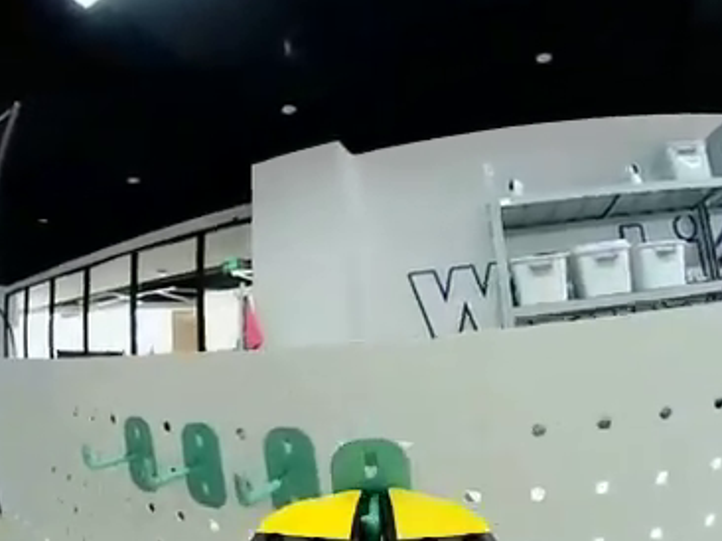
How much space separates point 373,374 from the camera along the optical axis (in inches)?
6.35

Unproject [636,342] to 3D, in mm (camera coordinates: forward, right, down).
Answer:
(130, 102, 25)

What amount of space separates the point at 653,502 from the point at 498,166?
276.7 cm

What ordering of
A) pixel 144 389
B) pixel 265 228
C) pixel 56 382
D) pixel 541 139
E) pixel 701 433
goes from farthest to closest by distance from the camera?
pixel 265 228 → pixel 541 139 → pixel 56 382 → pixel 144 389 → pixel 701 433

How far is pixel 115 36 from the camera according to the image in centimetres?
181.0

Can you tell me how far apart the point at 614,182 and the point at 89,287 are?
5433mm

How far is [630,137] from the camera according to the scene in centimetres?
234.9

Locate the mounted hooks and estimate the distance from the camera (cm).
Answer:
(204, 466), 18.2 cm

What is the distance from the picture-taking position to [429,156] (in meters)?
2.824

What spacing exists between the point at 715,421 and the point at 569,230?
2563mm

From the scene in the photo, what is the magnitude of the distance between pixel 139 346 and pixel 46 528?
4.341m

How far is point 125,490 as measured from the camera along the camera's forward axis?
201 millimetres

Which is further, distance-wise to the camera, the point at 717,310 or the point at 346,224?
the point at 346,224

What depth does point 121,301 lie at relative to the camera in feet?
13.709

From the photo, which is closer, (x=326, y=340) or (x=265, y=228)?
(x=326, y=340)

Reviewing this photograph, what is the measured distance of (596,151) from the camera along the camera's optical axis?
2421 millimetres

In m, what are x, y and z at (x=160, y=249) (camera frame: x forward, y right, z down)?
(4.086, -2.126, -0.243)

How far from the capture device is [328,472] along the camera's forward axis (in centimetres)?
16.1
